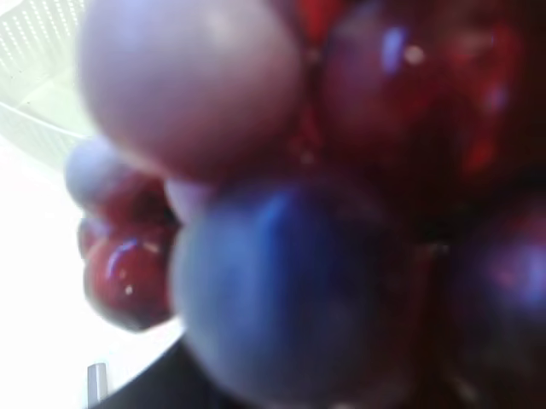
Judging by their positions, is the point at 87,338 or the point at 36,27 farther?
the point at 36,27

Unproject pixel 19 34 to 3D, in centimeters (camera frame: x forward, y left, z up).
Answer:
(38.8, 23.3, 14.4)

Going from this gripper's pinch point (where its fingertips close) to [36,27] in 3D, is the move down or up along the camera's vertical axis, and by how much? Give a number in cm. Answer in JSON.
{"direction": "up", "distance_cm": 18.6}

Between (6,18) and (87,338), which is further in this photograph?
(6,18)

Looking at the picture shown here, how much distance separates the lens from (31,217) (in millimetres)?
342

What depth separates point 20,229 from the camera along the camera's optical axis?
1.100ft

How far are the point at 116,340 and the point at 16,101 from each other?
26.2 cm

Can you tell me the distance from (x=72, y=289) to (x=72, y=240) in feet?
0.136

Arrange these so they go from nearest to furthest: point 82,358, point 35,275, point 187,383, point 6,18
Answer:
point 187,383, point 82,358, point 35,275, point 6,18

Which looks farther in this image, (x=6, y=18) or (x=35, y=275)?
(x=6, y=18)

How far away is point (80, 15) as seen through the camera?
412 millimetres

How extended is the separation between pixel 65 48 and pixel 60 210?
0.603 feet

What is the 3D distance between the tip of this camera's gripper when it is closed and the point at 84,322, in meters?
0.229

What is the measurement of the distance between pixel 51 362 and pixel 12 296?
0.199 ft

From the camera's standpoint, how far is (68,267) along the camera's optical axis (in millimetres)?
319

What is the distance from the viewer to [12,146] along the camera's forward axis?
0.384 meters

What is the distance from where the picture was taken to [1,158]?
0.375 m

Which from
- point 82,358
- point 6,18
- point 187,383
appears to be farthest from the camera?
point 6,18

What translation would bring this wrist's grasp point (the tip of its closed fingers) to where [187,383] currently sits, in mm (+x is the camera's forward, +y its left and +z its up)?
(-60, 15, 4)

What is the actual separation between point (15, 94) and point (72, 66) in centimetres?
6.2

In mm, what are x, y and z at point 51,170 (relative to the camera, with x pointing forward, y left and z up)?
(370, 194, 18)

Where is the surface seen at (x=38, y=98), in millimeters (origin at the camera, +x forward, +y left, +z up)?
(417, 231, 91)

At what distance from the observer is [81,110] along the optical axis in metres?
0.414

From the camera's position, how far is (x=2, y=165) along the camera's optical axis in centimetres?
37.0

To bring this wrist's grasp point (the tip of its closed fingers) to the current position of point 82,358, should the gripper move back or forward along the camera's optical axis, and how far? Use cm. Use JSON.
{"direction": "forward", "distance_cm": 16.2}

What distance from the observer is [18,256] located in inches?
12.68

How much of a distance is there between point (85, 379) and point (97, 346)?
0.83 inches
